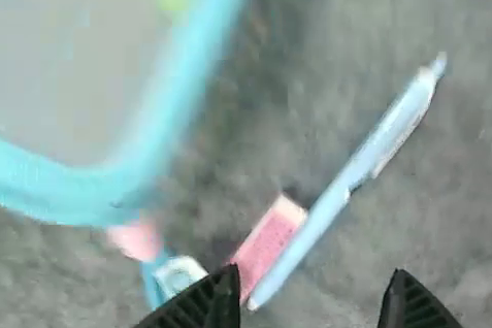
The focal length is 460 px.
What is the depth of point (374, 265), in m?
0.23
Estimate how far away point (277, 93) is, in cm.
20.9
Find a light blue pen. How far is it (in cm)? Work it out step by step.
Pixel: (354, 162)
Edge pixels: (251, 310), (447, 60)
Span in the image = √((447 - 251)² + (310 - 60)²) = 318 px
Real span ≈ 14.7 cm
Distance = focal length · real span / span in the image = 460 · 14.7 / 318 = 21.3 cm
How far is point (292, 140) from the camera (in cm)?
21.3
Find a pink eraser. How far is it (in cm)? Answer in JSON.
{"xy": [265, 238], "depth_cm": 20.6}
